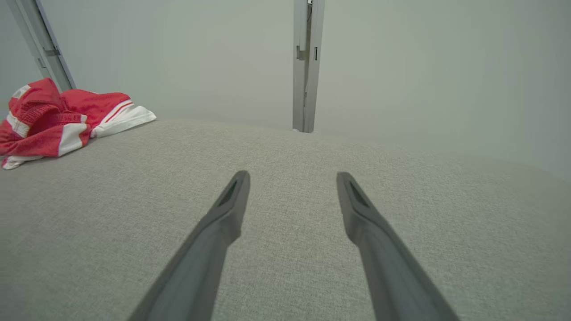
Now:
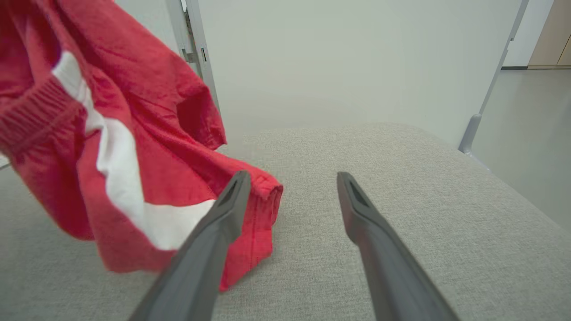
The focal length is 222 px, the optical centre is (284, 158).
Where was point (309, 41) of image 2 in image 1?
[433, 53]
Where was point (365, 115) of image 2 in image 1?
[477, 145]
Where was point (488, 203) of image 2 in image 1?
out of view
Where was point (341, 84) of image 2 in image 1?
[458, 105]
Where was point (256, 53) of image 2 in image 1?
[369, 58]
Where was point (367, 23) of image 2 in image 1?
[510, 42]
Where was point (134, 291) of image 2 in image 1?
[262, 287]
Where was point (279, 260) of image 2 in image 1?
hidden
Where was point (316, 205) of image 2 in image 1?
[455, 250]
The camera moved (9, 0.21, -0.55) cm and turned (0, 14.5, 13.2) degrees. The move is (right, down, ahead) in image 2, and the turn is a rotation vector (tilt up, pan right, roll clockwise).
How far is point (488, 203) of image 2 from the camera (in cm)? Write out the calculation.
In image 1: out of view, so can't triangulate
Depth ≈ 25.6 cm
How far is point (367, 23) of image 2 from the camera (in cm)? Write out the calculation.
In image 1: (510, 42)
Lens distortion: too large to triangulate
Depth ≈ 62.8 cm
